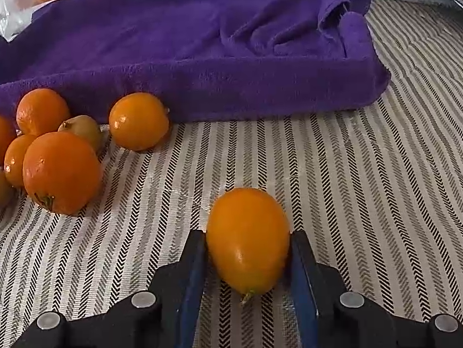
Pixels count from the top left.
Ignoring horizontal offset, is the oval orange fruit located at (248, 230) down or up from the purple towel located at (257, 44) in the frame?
Down
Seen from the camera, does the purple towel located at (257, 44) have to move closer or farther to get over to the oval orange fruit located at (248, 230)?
Closer
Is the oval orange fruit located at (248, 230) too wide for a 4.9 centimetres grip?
Nope
